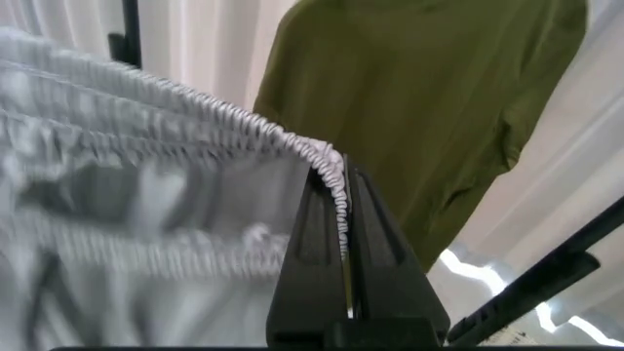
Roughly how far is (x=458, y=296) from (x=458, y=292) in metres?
0.02

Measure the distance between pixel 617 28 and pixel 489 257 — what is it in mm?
832

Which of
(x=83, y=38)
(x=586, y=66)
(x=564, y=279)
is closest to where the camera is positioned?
(x=564, y=279)

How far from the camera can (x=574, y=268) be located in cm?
40.2

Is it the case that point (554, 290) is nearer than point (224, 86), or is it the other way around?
point (554, 290)

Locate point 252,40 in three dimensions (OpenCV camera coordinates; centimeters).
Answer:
(-20.8, -49.3, 117.1)

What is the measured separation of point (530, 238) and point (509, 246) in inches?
3.10

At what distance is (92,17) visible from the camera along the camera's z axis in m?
1.31

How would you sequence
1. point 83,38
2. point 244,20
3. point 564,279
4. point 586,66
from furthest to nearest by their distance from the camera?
point 83,38 → point 244,20 → point 586,66 → point 564,279

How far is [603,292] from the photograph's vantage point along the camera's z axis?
109.9cm

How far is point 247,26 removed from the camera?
1140 mm

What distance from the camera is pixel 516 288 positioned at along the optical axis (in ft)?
1.53

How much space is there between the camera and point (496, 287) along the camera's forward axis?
127.0 centimetres

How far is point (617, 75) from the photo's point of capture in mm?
807

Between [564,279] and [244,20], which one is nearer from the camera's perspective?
[564,279]

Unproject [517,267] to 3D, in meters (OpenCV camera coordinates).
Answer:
(0.816, 0.369, 1.212)

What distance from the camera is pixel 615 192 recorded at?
3.090 feet

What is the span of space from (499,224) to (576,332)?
23.38 inches

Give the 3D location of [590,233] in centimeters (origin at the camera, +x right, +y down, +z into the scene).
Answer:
(35.4, 7.6, 38.7)

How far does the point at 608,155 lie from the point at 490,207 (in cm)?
35.4

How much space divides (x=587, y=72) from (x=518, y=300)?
726mm

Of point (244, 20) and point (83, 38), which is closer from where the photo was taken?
point (244, 20)

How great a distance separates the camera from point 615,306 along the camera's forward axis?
1116 millimetres
